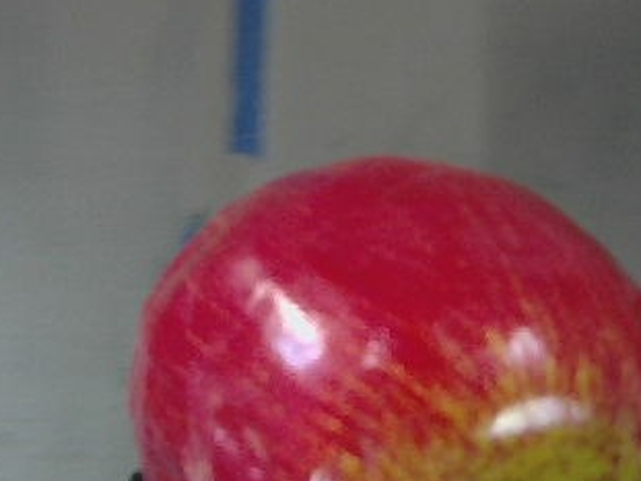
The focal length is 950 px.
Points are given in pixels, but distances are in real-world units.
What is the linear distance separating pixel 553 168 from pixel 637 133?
0.028 meters

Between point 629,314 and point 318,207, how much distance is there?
0.142 ft

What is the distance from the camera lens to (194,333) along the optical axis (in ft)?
0.413

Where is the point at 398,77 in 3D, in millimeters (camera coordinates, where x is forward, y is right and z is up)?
(287, 24, 50)

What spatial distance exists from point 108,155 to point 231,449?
0.187m

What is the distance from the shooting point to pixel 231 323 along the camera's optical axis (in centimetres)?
12.3

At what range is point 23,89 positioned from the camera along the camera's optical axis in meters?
0.287

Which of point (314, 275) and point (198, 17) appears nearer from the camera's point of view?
point (314, 275)

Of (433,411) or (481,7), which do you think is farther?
(481,7)

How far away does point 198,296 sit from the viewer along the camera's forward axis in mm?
128

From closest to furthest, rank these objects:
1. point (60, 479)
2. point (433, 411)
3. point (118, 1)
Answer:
1. point (433, 411)
2. point (118, 1)
3. point (60, 479)

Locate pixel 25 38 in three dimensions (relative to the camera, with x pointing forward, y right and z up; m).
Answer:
(0.285, -0.089, 0.061)

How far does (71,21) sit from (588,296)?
20.9 cm

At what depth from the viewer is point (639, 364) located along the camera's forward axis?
0.391 feet

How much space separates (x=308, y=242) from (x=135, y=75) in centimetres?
17.7

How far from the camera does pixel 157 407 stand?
12.8 cm

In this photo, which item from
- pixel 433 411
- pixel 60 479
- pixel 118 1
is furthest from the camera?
pixel 60 479

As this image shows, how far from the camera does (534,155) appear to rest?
0.290 metres

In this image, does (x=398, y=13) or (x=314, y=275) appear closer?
(x=314, y=275)

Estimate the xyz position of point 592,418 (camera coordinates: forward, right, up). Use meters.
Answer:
(0.116, 0.033, -0.021)

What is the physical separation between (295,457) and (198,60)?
0.191 metres

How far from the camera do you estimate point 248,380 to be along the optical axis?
0.391 ft

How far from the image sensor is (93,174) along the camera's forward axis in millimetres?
290
